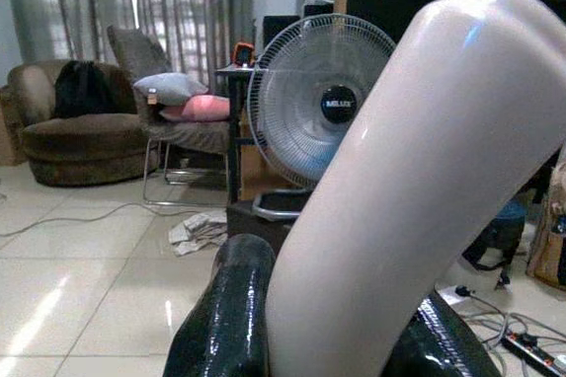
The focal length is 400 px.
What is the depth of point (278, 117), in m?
0.979
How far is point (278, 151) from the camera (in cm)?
99.6
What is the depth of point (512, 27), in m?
0.061
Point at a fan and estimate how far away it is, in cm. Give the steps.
Pixel: (320, 99)
Endpoints: (267, 159), (348, 16)
Size in pixels = sqrt((348 - 267)^2 + (159 - 16)^2) = 164 px
Real size ≈ 39.2 cm
Depth = focal length * real size / size in pixels = 400 * 39.2 / 164 = 95.6 cm
